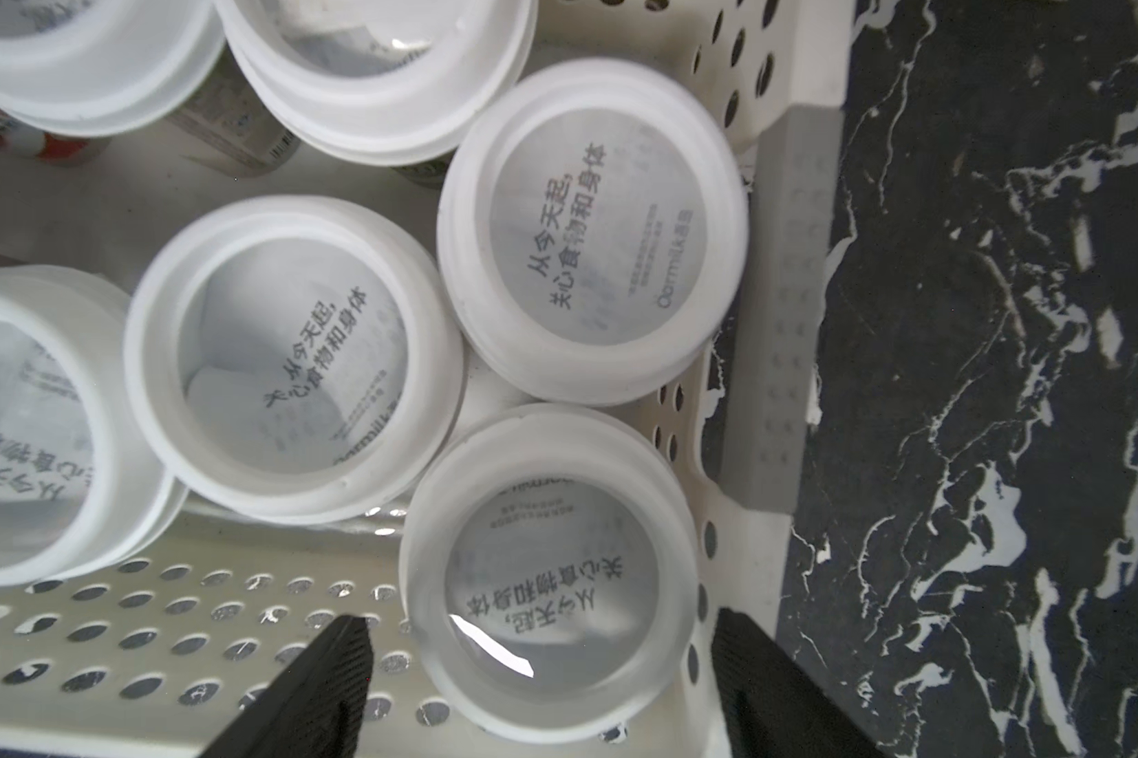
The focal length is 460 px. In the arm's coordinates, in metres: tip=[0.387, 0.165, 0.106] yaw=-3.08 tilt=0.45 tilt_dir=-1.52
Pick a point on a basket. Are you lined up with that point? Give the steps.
Basket: at (116, 662)
Where the gripper would land: (546, 624)
Error right in the picture ≈ -0.116 m
Error up in the picture ≈ -0.023 m
Picture right, in the arm's axes = (cos(yaw), sin(yaw)) = (cos(-3.08), sin(-3.08)) = (-0.998, -0.062)
Picture up, in the arm's axes = (-sin(yaw), cos(yaw)) = (0.062, -0.998)
Move = error right * picture right + error up * picture up = -0.116 * (-0.998, -0.062) + (-0.023) * (0.062, -0.998) = (0.114, 0.030) m
Goal = tip + move = (0.387, 0.165) + (0.114, 0.030) = (0.501, 0.195) m
Distance to move = sqrt(0.114^2 + 0.030^2) = 0.118 m
Lined up (within 0.02 m)? 0.118 >= 0.02, so no
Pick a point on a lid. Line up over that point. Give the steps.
Lid: at (593, 201)
Where the gripper would land: (546, 624)
Error right in the picture ≈ 0.010 m
Error up in the picture ≈ 0.087 m
Picture right, in the arm's axes = (cos(yaw), sin(yaw)) = (cos(-3.08), sin(-3.08)) = (-0.998, -0.062)
Picture up, in the arm's axes = (-sin(yaw), cos(yaw)) = (0.062, -0.998)
Move = error right * picture right + error up * picture up = 0.010 * (-0.998, -0.062) + 0.087 * (0.062, -0.998) = (-0.005, -0.087) m
Goal = tip + move = (0.387, 0.165) + (-0.005, -0.087) = (0.382, 0.078) m
Distance to move = sqrt((-0.005)^2 + (-0.087)^2) = 0.087 m
Lined up already (within 0.02 m)? 0.087 >= 0.02, so no
